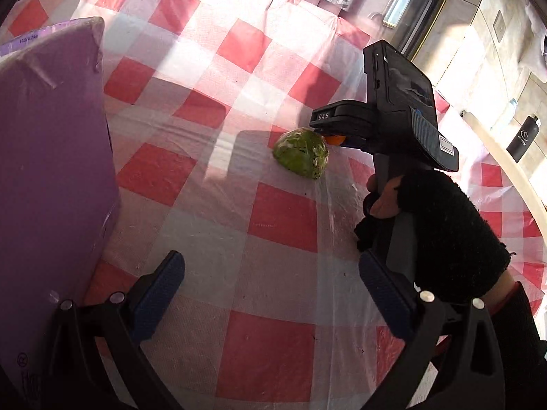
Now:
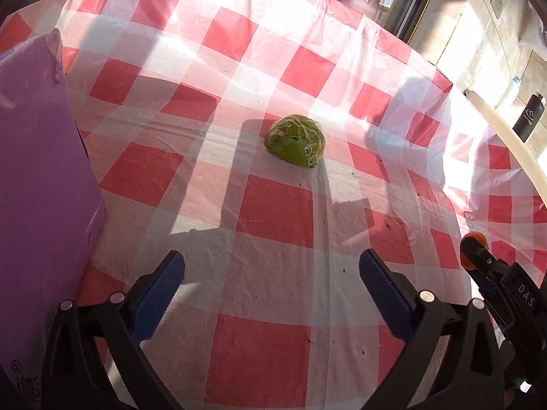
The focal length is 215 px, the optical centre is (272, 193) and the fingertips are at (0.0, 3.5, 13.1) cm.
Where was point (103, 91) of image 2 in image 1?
[115, 89]
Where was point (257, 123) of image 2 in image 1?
[265, 134]
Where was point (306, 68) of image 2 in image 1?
[314, 85]
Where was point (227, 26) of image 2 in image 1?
[242, 38]
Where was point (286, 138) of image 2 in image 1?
[294, 150]
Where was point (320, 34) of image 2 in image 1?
[329, 53]
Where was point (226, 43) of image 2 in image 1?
[239, 54]
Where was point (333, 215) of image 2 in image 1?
[335, 223]
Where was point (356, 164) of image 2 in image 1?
[356, 178]
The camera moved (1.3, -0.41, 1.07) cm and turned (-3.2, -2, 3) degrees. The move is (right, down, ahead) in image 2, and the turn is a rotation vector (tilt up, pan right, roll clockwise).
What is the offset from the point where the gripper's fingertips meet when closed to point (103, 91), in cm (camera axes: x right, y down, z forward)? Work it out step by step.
In image 1: (115, 89)
Lens distortion: too large to triangulate
Depth ≈ 17.7 cm
Right of the camera ≈ -20.7 cm
Down from the camera ≈ -12.4 cm
From the fingertips = (right, down, depth) - fingertips = (-20.7, -12.4, 17.7) - (0.0, 3.5, 13.1) = (-20.7, -15.9, 4.6) cm
Would closing now pinch that exact spot? no
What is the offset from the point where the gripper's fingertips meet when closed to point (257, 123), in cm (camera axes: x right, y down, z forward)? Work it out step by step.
In image 1: (265, 134)
Lens distortion: small
With the camera's turn undone = (265, 134) rotated by (3.2, 2, -3) degrees = (269, 121)
Shift in x = 269 - 257 = 12 px
Pixels from centre = 269 - 272 = -3 px
Depth = (focal length × move right - pixels from centre × move ahead) / shift = (215 × 1.3 - (-3) × 1.07) / 12 = (279.5 - (-3.21)) / 12 = 282.71 / 12 = 23.6 cm
Right of the camera ≈ -1.8 cm
Down from the camera ≈ -7.9 cm
From the fingertips = (right, down, depth) - fingertips = (-1.8, -7.9, 23.6) - (0.0, 3.5, 13.1) = (-1.8, -11.4, 10.5) cm
Would closing now pinch that exact spot? no
